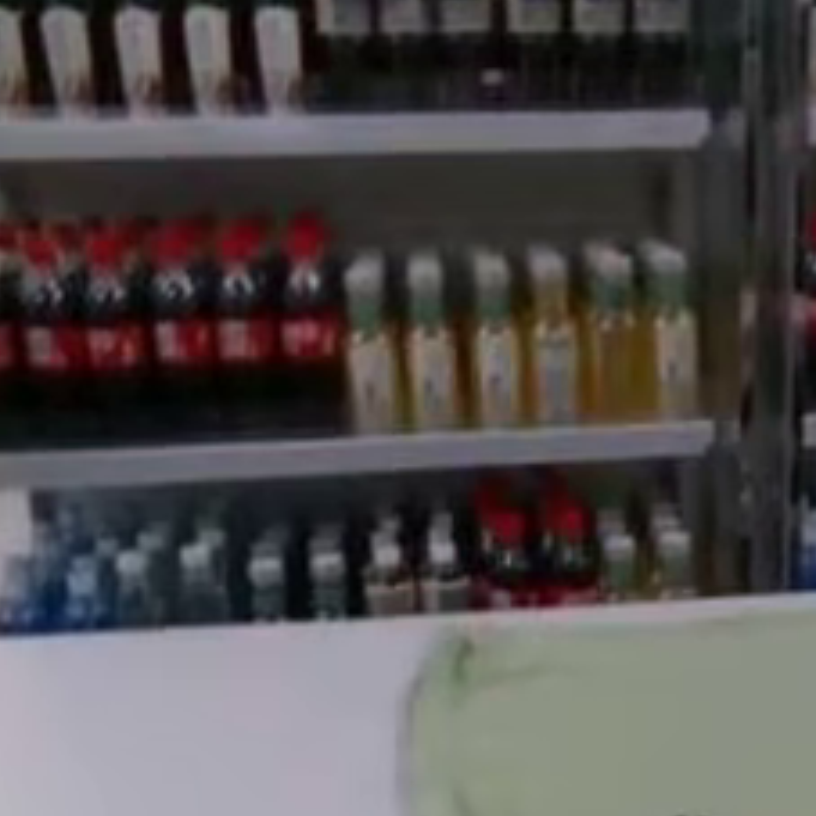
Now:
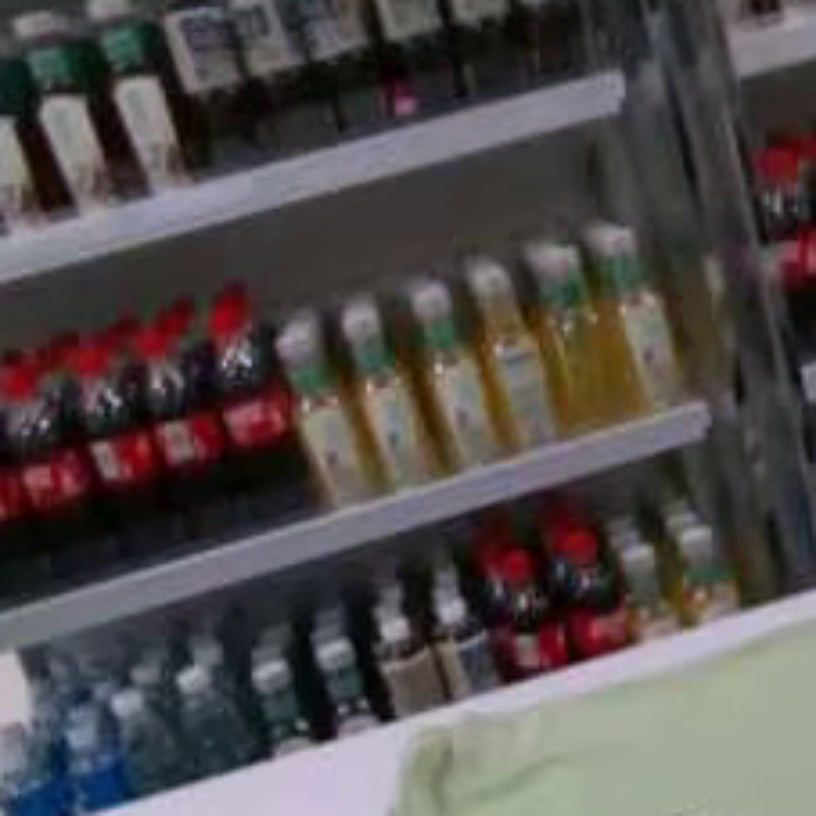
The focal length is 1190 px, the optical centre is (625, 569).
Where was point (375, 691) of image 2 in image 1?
[356, 608]
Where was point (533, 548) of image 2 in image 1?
[528, 514]
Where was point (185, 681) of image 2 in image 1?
[187, 555]
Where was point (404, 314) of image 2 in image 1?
[464, 277]
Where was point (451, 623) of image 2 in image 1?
[438, 563]
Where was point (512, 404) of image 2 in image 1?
[540, 381]
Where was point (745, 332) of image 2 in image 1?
[763, 370]
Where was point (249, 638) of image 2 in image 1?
[251, 532]
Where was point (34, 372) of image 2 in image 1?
[119, 244]
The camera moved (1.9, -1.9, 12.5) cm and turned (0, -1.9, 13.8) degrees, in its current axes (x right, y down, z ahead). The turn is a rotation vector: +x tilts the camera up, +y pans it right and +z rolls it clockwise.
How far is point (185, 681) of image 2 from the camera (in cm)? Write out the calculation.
In image 1: (187, 555)
Lens distortion: small
Corrected for the turn = (187, 555) rotated by (0, 1.9, -13.8) degrees = (240, 654)
Parallax in x = 240 − 185 = 55 px
Pixels from centre = 240 − 625 = -385 px
Depth = (focal length × move right − pixels from centre × move ahead) ÷ parallax = (1190 × 1.9 − (-385) × 12.5) ÷ 55 = (2261 − (-4812.5)) ÷ 55 = 7073.5 ÷ 55 = 128.6 cm
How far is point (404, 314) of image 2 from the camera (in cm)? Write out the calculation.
In image 1: (464, 277)
Lens distortion: small
Corrected for the turn = (464, 277) rotated by (0, 1.9, -13.8) degrees = (439, 320)
Parallax in x = 439 − 404 = 35 px
Pixels from centre = 439 − 625 = -186 px
Depth = (focal length × move right − pixels from centre × move ahead) ÷ parallax = (1190 × 1.9 − (-186) × 12.5) ÷ 35 = (2261 − (-2325)) ÷ 35 = 4586 ÷ 35 = 131.0 cm
